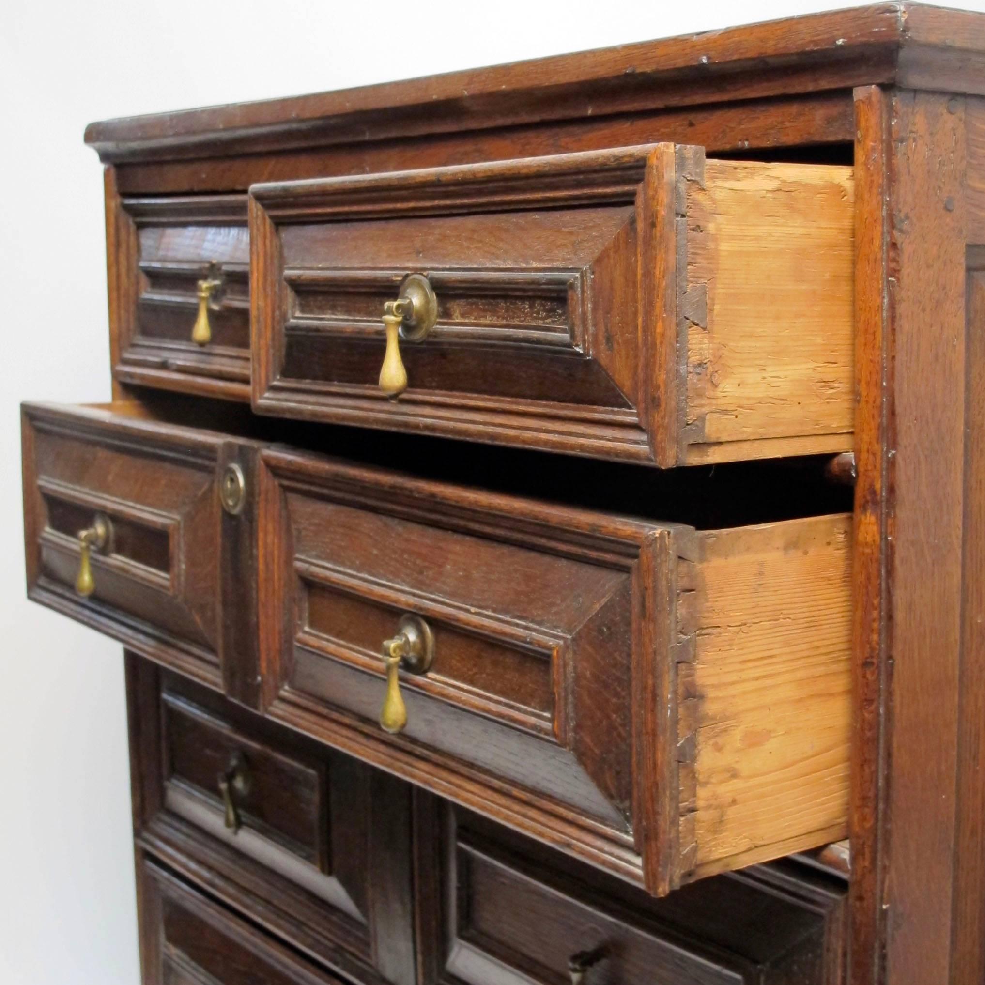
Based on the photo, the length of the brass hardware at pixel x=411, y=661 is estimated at 0.07 m.
